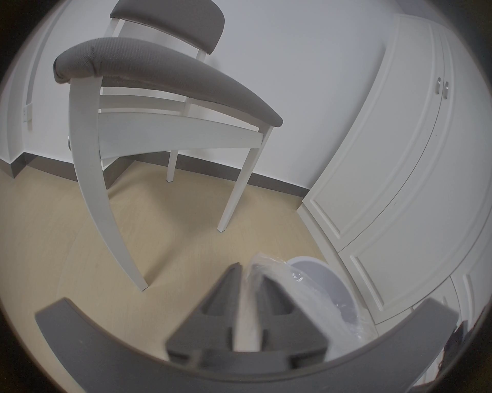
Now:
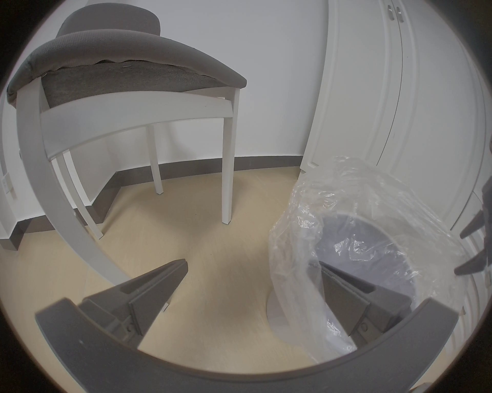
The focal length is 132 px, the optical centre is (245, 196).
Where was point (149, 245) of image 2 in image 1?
[146, 226]
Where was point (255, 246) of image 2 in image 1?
[239, 260]
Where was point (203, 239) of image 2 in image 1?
[195, 238]
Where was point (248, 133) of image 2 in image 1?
[267, 154]
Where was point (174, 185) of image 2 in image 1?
[184, 177]
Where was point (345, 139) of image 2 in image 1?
[352, 191]
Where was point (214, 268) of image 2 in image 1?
[197, 267]
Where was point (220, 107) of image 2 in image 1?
[252, 138]
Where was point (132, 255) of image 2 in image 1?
[128, 230]
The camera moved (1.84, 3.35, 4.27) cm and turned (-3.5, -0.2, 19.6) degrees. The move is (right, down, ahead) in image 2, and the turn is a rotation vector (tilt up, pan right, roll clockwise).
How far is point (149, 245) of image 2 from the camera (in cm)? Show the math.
Same point in image 1: (146, 226)
Lens distortion: too large to triangulate
Depth by eye ≈ 35.2 cm
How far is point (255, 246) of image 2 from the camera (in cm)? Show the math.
Same point in image 1: (239, 260)
Lens distortion: small
Without the rotation = (239, 260) rotated by (3.5, 0.2, -19.6) degrees = (259, 249)
Parallax in x = 259 − 255 = 4 px, too small to triangulate
Depth by eye ≈ 41.2 cm
